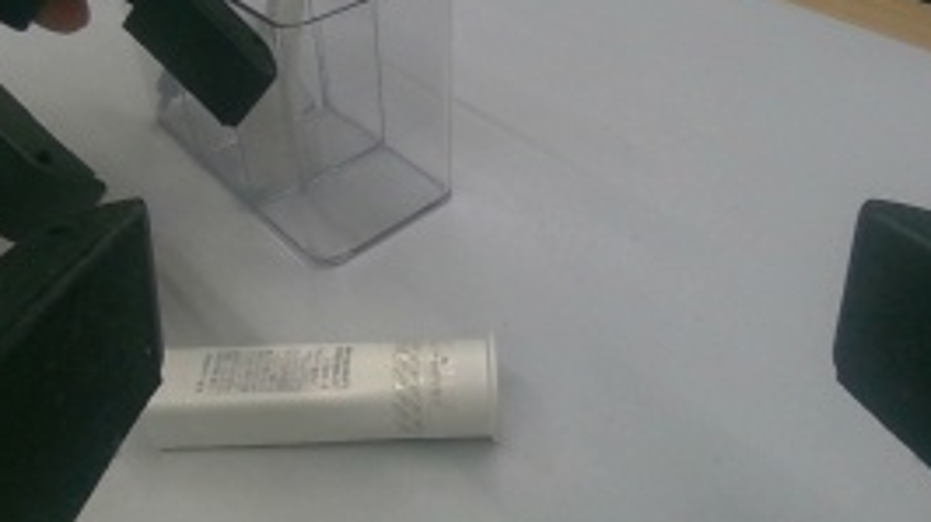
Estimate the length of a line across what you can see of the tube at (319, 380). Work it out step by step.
Actual size ≈ 2.4 cm
Edge pixels: (318, 343), (321, 441)
Size in pixels = √((321 - 318)² + (441 - 343)²) = 98 px
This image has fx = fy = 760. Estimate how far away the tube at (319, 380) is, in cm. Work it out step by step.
Depth = focal length × actual size / size in pixels = 760 × 2.4 / 98 = 18.6 cm
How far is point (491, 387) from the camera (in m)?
0.182
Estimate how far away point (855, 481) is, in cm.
18.4
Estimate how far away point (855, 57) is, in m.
0.344
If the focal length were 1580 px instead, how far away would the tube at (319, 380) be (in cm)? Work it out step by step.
Depth = focal length × actual size / size in pixels = 1580 × 2.4 / 98 = 38.7 cm
